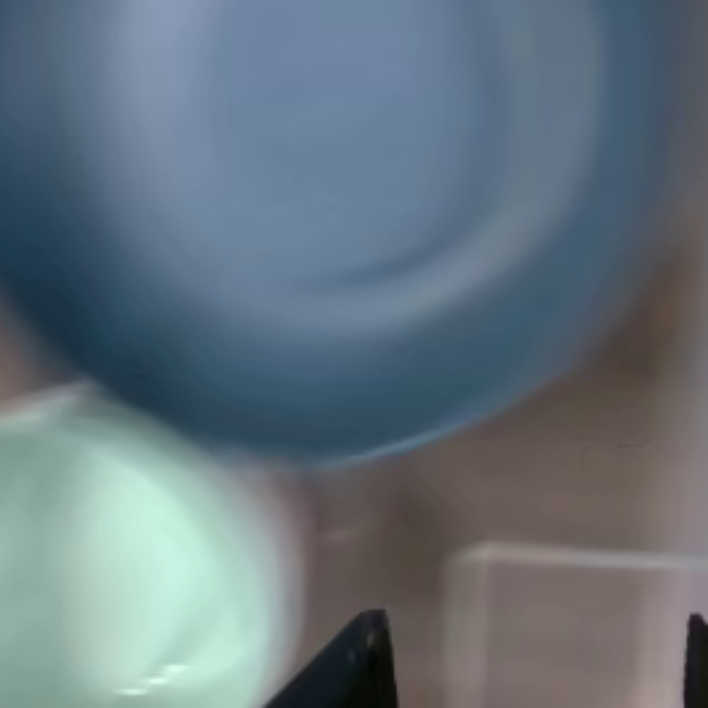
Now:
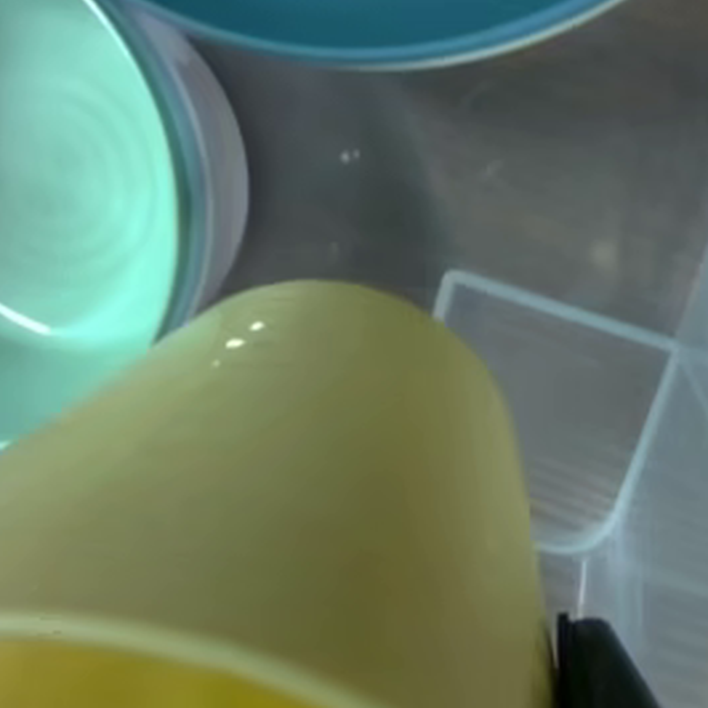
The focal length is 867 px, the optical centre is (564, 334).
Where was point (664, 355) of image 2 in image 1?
[659, 573]
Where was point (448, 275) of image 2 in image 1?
[467, 552]
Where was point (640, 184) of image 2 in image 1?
[600, 447]
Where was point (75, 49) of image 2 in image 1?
[139, 463]
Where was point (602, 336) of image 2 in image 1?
[604, 570]
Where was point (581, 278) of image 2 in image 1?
[575, 529]
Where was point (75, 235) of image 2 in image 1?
[166, 603]
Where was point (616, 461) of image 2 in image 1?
[644, 667]
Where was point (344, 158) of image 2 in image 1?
[364, 486]
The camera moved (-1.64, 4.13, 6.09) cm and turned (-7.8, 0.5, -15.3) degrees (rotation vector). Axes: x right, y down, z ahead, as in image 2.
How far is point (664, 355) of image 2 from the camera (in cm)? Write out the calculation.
Same point in image 1: (659, 573)
Lens distortion: small
Without the rotation = (659, 573) rotated by (7.8, -0.5, 15.3) degrees = (600, 466)
Shift in y = 466 - 355 = 111 px
Pixels from centre = 466 - 334 = 132 px
Depth = (focal length * move down - pixels from centre * move ahead) / shift = (867 * 4.13 - 132 * 6.09) / 111 = (3580.71 - 803.88) / 111 = 2776.83 / 111 = 25.0 cm
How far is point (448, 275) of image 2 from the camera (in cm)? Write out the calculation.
Same point in image 1: (467, 552)
Lens distortion: small
Without the rotation = (467, 552) rotated by (7.8, -0.5, 15.3) degrees = (424, 398)
Shift in y = 398 - 275 = 123 px
Pixels from centre = 398 - 334 = 64 px
Depth = (focal length * move down - pixels from centre * move ahead) / shift = (867 * 4.13 - 64 * 6.09) / 123 = (3580.71 - 389.76) / 123 = 3190.95 / 123 = 25.9 cm
